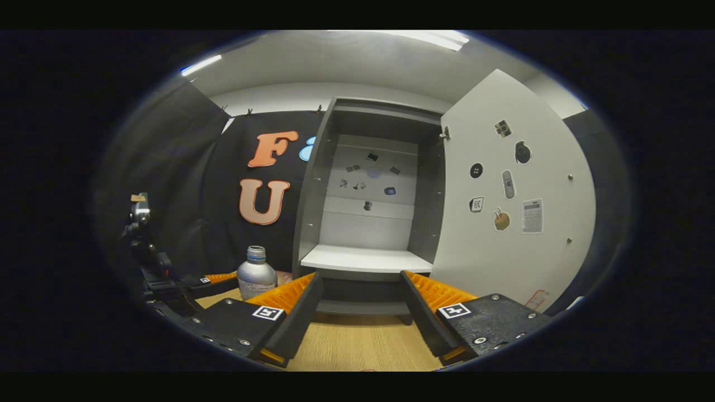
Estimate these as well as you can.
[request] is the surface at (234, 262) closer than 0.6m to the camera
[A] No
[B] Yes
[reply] A
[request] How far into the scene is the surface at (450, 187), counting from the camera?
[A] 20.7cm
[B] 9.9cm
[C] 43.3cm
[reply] C
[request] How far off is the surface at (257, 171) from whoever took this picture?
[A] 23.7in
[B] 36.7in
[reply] B
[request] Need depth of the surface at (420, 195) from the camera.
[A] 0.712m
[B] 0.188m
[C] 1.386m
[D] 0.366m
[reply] A
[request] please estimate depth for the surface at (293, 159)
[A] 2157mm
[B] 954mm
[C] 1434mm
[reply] B
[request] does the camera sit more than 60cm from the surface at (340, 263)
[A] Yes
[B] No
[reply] B
